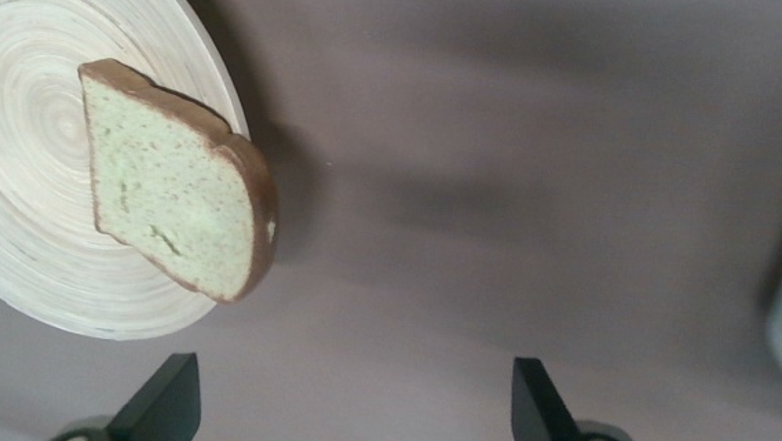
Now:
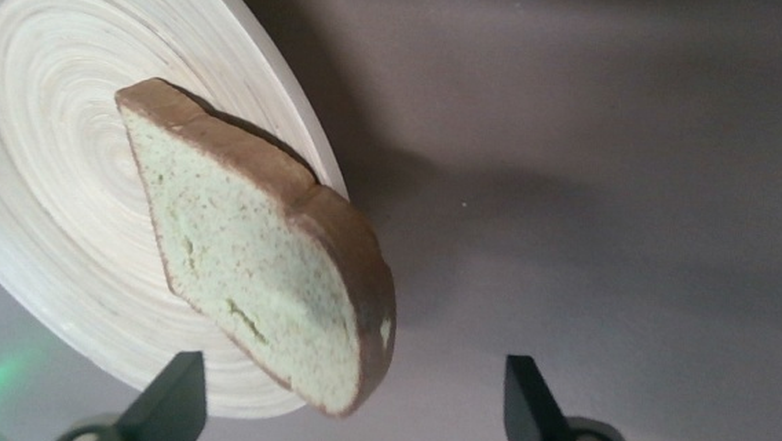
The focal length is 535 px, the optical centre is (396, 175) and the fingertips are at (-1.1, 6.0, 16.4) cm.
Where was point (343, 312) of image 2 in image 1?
[244, 213]
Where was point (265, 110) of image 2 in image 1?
[197, 84]
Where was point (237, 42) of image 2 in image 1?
[185, 35]
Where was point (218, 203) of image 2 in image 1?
[158, 145]
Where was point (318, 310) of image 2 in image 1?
[226, 216]
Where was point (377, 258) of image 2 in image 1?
[269, 179]
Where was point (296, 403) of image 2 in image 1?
[198, 314]
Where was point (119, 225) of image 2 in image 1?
[50, 179]
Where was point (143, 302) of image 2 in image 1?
[63, 248]
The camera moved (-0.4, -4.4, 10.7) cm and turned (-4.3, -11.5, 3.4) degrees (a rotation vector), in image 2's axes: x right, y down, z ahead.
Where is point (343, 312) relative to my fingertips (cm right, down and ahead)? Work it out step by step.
Same point in image 1: (244, 213)
Lens distortion: small
With the camera's turn undone = (244, 213) rotated by (4.3, 11.5, -3.4) degrees = (357, 178)
Shift in y = 178 - 312 = -134 px
Pixels from centre = 178 - 175 = 3 px
Depth = (focal length · move down - pixels from centre · move ahead) / shift = (535 · (-4.4) - 3 · 10.7) / (-134) = (-2354 - 32.1) / (-134) = -2386.1 / (-134) = 17.8 cm
Right of the camera = (x - centre x) · depth / focal length = (343 - 396) · 17.8 / 535 = -1.8 cm
Down from the camera = (y - centre y) · depth / focal length = (312 - 175) · 17.8 / 535 = 4.6 cm
Offset = (right, down, depth) - fingertips = (-1.8, 4.6, 17.8) - (-1.1, 6.0, 16.4) = (-0.7, -1.4, 1.4) cm
Would closing now pinch that exact spot? no
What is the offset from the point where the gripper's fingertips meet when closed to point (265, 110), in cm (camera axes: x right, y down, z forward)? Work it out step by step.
Same point in image 1: (197, 84)
Lens distortion: small
With the camera's turn undone = (197, 84) rotated by (4.3, 11.5, -3.4) degrees = (304, 56)
Shift in y = 56 - 110 = -54 px
Pixels from centre = 56 - 175 = -119 px
Depth = (focal length · move down - pixels from centre · move ahead) / shift = (535 · (-4.4) - (-119) · 10.7) / (-54) = (-2354 - (-1273.3)) / (-54) = -1080.7 / (-54) = 20.0 cm
Right of the camera = (x - centre x) · depth / focal length = (265 - 396) · 20.0 / 535 = -4.9 cm
Down from the camera = (y - centre y) · depth / focal length = (110 - 175) · 20.0 / 535 = -2.4 cm
Offset = (right, down, depth) - fingertips = (-4.9, -2.4, 20.0) - (-1.1, 6.0, 16.4) = (-3.8, -8.4, 3.6) cm
Would closing now pinch that exact spot? no
